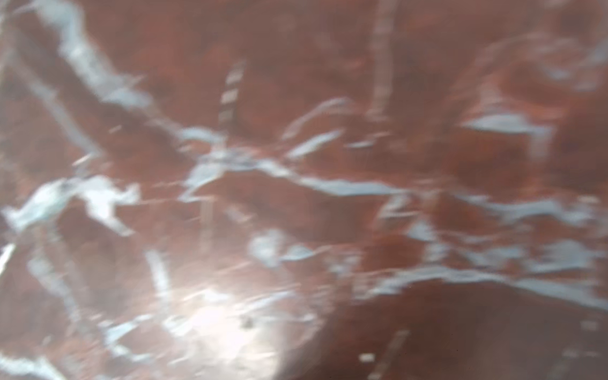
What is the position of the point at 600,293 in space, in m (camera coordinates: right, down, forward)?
(0.065, 0.021, 0.076)

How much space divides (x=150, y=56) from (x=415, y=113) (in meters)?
0.064

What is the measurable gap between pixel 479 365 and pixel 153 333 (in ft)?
0.283

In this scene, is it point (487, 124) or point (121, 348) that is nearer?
point (487, 124)

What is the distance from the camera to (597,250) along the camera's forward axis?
76mm

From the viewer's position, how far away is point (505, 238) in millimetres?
79

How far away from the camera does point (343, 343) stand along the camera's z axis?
8.8 cm

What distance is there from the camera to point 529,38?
0.076 meters

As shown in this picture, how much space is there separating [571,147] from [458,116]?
0.023 meters

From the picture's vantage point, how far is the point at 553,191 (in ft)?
0.252

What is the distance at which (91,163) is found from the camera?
3.84 inches

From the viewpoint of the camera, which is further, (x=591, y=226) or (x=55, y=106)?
(x=55, y=106)

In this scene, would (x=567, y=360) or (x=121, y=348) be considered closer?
(x=567, y=360)

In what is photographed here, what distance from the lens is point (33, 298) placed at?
0.105 meters

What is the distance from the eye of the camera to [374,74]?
8.2 cm

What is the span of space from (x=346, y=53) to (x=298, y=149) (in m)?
0.022

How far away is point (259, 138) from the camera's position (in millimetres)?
88

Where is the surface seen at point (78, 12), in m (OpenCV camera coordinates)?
(-0.055, -0.040, 0.095)

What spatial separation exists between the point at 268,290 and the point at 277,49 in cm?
5.4

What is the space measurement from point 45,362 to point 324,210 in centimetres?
9.8

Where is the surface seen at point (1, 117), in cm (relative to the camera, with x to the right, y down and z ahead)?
(-8.2, -1.8, 10.2)
